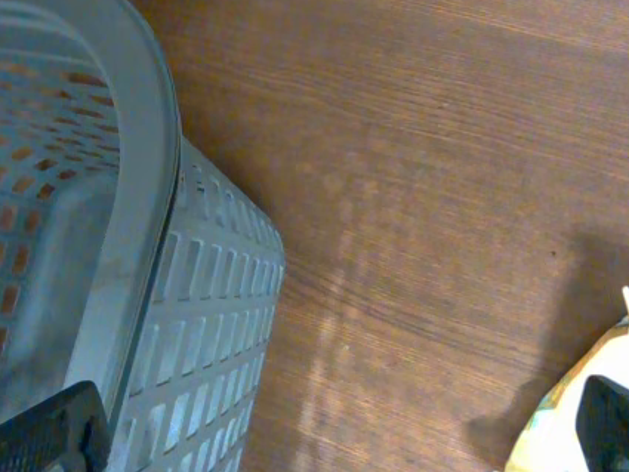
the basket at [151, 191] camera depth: 0.157m
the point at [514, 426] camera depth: 0.359m
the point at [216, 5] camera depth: 0.478m
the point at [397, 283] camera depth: 0.396m
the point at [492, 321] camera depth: 0.373m
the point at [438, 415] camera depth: 0.374m
